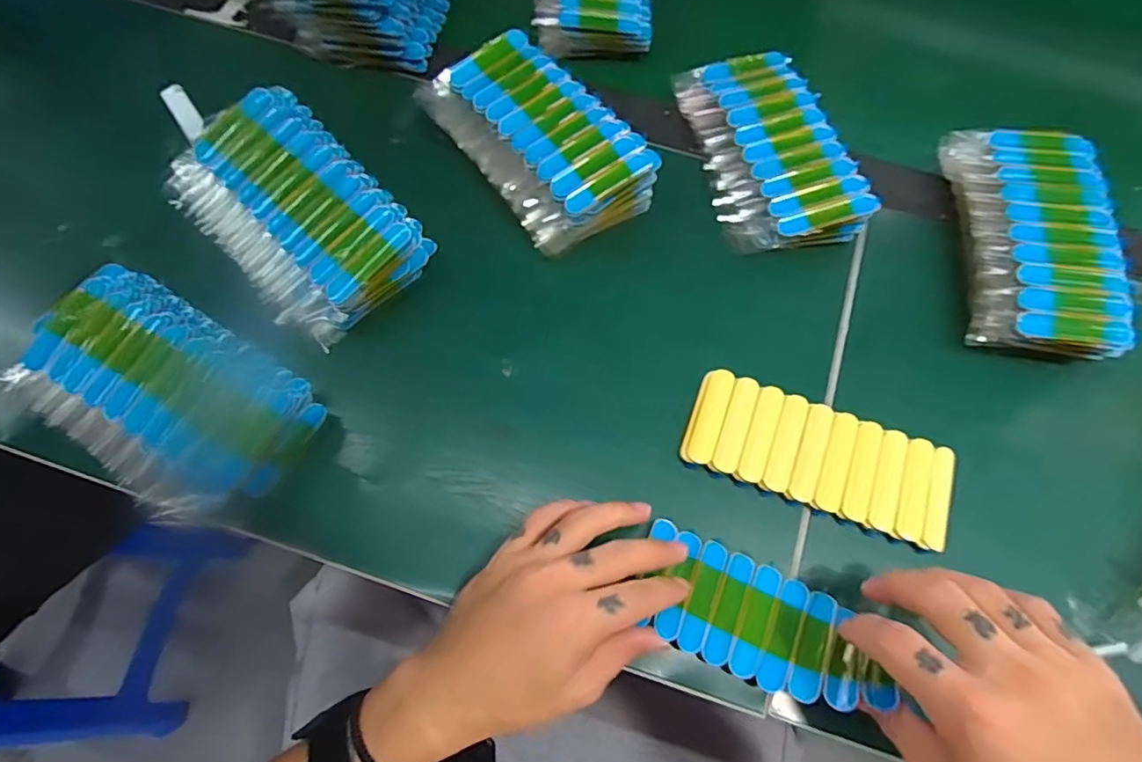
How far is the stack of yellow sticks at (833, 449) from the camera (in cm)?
32.9
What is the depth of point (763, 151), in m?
0.367
